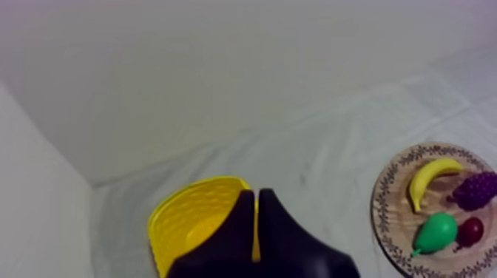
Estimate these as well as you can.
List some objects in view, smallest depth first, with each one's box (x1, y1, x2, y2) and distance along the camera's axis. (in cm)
- red toy fruit: [456, 217, 484, 247], 38.4 cm
- green toy pear: [412, 212, 458, 257], 39.6 cm
- purple grape bunch: [447, 172, 497, 211], 42.1 cm
- round patterned plate: [371, 143, 497, 278], 47.9 cm
- yellow banana: [409, 158, 463, 212], 48.5 cm
- yellow basket: [148, 177, 260, 278], 54.4 cm

